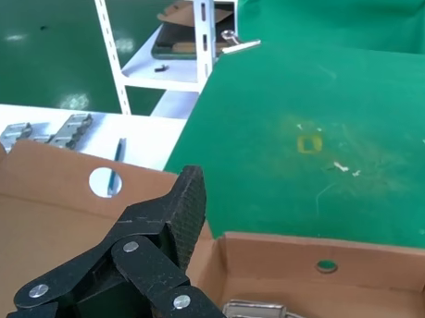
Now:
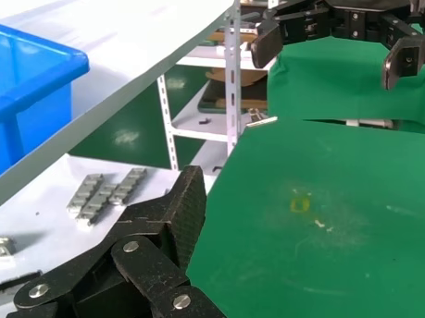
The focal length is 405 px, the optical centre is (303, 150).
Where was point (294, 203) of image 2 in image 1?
[302, 142]
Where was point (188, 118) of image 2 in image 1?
[141, 66]
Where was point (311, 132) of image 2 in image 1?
[307, 57]
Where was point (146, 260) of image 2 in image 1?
on the gripper
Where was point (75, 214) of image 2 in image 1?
out of view
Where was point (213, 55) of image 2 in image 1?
out of view
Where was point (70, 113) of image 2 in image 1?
out of view
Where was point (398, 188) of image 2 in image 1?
out of view
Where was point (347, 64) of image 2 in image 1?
out of view
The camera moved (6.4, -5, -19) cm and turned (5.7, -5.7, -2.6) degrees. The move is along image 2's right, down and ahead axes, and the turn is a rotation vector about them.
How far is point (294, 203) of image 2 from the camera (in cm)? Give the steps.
Match in image 1: (302, 142)
Lens distortion: small
Without the rotation = (302, 142) rotated by (-5.7, 5.7, 2.6) degrees = (342, 183)
Parallax in x = 342 - 294 = 48 px
Pixels from centre = 342 - 303 = 39 px
Depth = (focal length * move right - pixels from centre * move ahead) / parallax = (405 * 6.4 - 39 * (-19)) / 48 = (2592 - (-741)) / 48 = 3333 / 48 = 69.4 cm
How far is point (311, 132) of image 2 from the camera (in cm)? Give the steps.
Match in image 1: (307, 57)
Lens distortion: small
Without the rotation = (307, 57) rotated by (-5.7, 5.7, 2.6) degrees = (350, 99)
Parallax in x = 350 - 311 = 39 px
Pixels from centre = 350 - 303 = 47 px
Depth = (focal length * move right - pixels from centre * move ahead) / parallax = (405 * 6.4 - 47 * (-19)) / 39 = (2592 - (-893)) / 39 = 3485 / 39 = 89.4 cm
